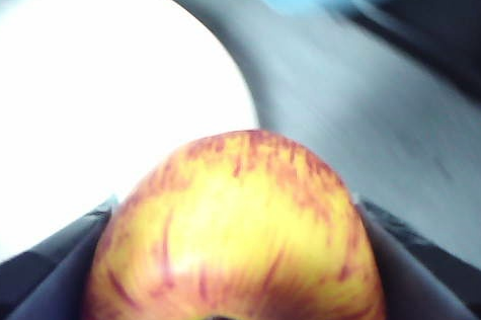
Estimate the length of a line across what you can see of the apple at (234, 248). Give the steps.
True span ≈ 5.6 cm
Edge pixels: (96, 248), (371, 248)
Apparent span = 371 − 96 = 275 px
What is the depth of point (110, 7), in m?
0.287
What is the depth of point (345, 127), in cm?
28.6
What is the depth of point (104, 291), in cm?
8.7
